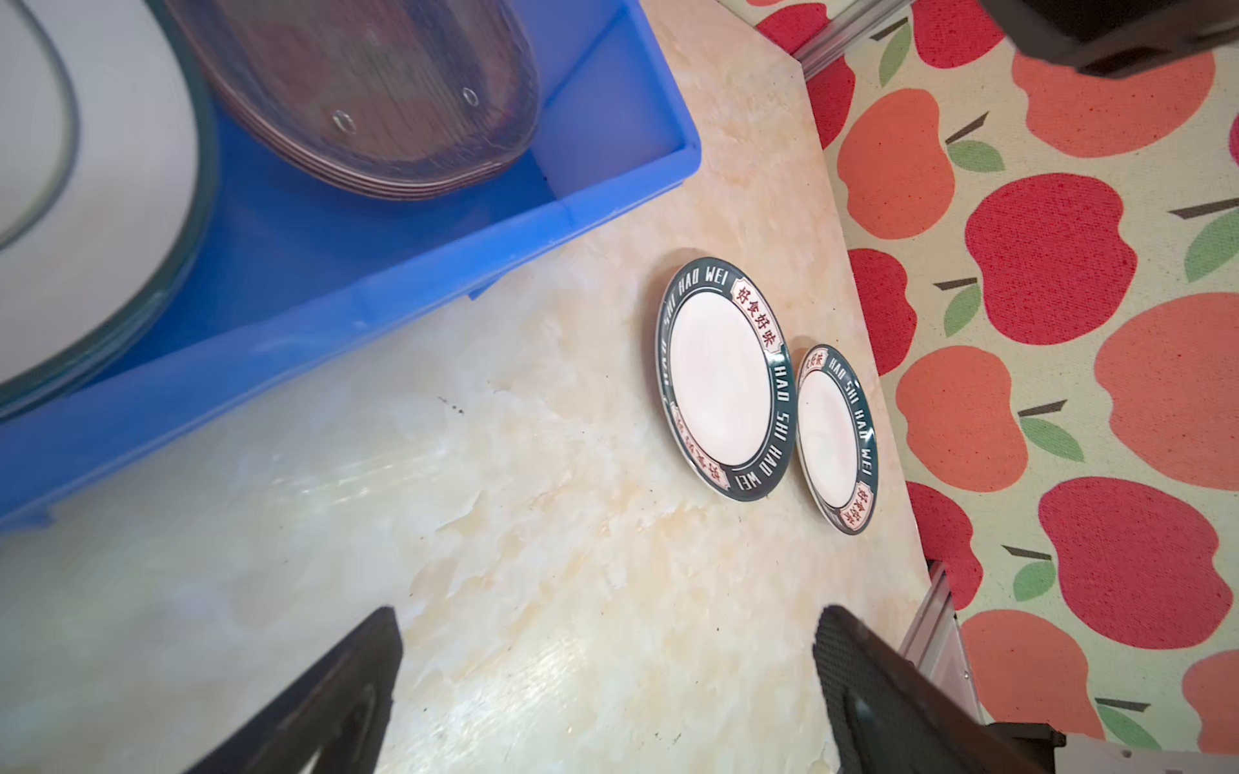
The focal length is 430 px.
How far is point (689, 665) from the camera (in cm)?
28.0
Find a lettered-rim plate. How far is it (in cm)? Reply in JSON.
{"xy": [750, 479], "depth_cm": 33.9}
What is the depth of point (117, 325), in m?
0.12
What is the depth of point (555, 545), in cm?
23.4
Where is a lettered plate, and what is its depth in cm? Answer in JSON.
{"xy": [725, 361], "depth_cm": 36.1}
